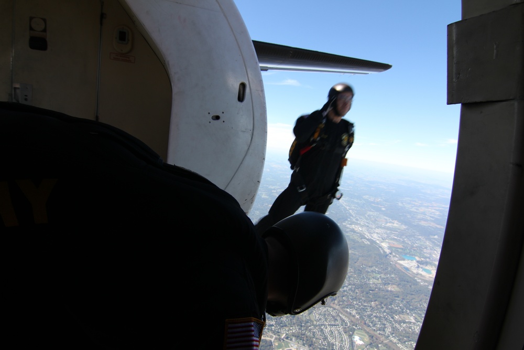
For a two-finger grasp, how wide is the black helmet in foreground at (310, 260)? Answer in metres. Digits only. 0.3
Is it the black helmet in foreground at (310, 260) or the person in dark jacket at (316, 158) that's closer to the camera? black helmet in foreground
